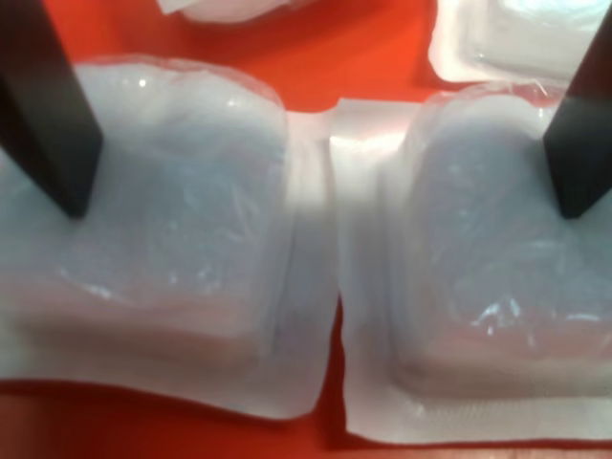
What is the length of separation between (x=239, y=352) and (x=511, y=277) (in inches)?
1.85

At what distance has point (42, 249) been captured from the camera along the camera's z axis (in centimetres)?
9.6

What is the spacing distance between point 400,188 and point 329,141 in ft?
0.074

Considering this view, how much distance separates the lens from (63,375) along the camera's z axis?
106 millimetres

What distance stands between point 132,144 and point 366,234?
46 mm

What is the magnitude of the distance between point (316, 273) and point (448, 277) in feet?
0.094

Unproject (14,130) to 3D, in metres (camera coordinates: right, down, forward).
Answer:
(-0.041, -0.013, 0.083)

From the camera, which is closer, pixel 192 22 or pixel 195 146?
pixel 195 146

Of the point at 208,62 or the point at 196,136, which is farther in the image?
the point at 208,62

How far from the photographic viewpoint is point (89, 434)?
0.103m

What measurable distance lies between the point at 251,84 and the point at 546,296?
0.279ft

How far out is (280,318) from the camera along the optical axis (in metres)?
0.108

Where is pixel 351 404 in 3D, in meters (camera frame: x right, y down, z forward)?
(0.008, 0.031, 0.102)

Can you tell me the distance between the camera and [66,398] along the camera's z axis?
105mm

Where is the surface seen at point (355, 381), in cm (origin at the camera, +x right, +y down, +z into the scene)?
(0.9, 2.8, 10.3)

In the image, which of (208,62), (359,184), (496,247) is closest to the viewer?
(496,247)

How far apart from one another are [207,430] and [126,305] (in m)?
0.028

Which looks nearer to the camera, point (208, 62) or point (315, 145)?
point (315, 145)

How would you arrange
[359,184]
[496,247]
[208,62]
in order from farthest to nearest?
[208,62] → [359,184] → [496,247]

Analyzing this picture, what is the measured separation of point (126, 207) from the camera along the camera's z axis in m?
0.098

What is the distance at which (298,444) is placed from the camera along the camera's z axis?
102 millimetres

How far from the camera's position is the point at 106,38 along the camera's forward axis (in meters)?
0.153

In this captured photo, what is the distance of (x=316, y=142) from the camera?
12.7cm
